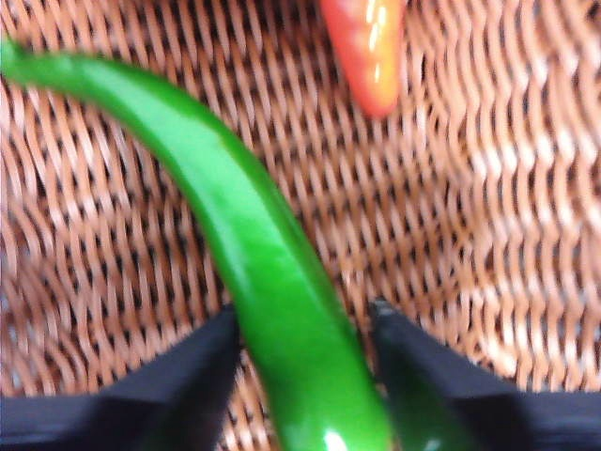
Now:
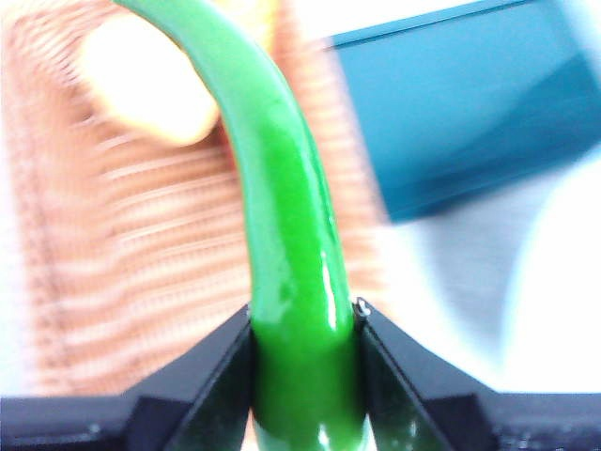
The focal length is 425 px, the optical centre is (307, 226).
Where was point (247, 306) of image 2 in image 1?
moved
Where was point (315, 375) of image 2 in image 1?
moved
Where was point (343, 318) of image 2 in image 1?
moved
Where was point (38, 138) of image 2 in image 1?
out of view
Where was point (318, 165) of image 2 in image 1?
moved
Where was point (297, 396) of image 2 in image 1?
moved
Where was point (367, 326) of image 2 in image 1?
on the gripper
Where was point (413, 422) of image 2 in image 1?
on the gripper
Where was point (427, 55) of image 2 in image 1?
out of view
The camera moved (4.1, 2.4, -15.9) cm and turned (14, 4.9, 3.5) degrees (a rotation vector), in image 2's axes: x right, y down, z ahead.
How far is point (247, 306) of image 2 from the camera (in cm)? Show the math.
Match in image 1: it moved, so can't triangulate
Estimated depth ≈ 12.2 cm
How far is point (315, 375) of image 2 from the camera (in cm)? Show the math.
Match in image 1: it moved, so can't triangulate
Estimated depth ≈ 10.1 cm
